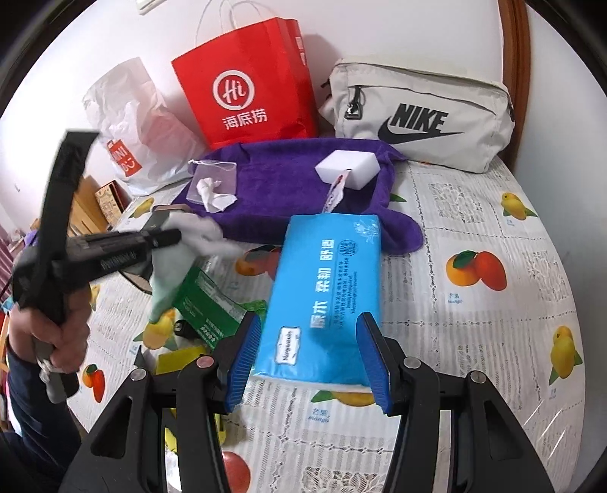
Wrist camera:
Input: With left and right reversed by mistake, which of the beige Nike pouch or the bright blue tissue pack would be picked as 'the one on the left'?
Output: the beige Nike pouch
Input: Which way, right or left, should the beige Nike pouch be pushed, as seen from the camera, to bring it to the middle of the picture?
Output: left
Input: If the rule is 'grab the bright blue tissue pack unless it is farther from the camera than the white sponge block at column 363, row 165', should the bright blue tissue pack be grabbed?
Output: yes
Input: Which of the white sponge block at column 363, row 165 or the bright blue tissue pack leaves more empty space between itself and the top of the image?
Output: the bright blue tissue pack
